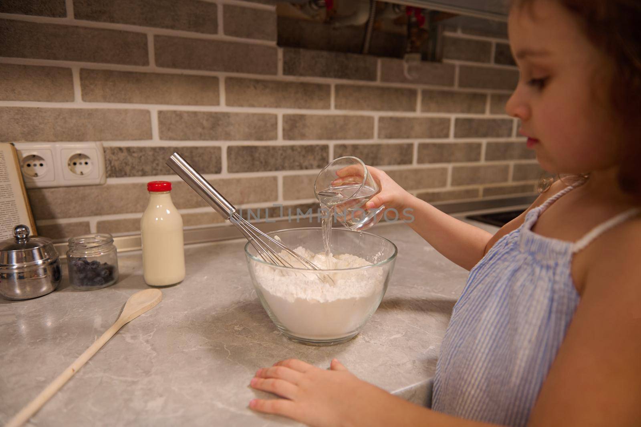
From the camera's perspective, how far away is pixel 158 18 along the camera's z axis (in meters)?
0.95

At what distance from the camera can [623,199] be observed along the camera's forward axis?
0.46 metres

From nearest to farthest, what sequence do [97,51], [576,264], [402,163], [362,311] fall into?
[576,264] → [362,311] → [97,51] → [402,163]

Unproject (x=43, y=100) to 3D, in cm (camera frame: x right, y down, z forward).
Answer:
(-58, -24, 89)

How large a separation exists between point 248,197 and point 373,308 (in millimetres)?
590

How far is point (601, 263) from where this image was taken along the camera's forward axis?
0.42 metres

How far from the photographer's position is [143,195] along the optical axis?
1.02 m

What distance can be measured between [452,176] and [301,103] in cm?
61

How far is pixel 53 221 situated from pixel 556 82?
993 millimetres

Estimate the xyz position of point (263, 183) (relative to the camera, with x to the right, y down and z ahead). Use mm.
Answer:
(-156, -82, 1149)

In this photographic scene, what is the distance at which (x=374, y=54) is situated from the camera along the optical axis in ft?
4.20

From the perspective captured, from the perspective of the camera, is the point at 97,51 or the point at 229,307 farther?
the point at 97,51

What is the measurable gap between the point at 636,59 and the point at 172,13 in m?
0.90

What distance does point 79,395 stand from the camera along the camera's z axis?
20.1 inches

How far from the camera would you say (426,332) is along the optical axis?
0.69 m

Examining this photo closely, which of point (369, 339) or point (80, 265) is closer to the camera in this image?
point (369, 339)

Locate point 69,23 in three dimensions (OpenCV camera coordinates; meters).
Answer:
(-0.52, -0.39, 0.88)

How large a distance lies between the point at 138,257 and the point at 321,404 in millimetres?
690

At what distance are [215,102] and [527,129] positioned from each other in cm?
77

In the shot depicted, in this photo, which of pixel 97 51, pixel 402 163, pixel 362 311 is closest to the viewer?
pixel 362 311

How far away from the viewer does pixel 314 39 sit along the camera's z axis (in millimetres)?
1181

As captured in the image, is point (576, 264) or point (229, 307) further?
point (229, 307)

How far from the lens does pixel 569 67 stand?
414 millimetres
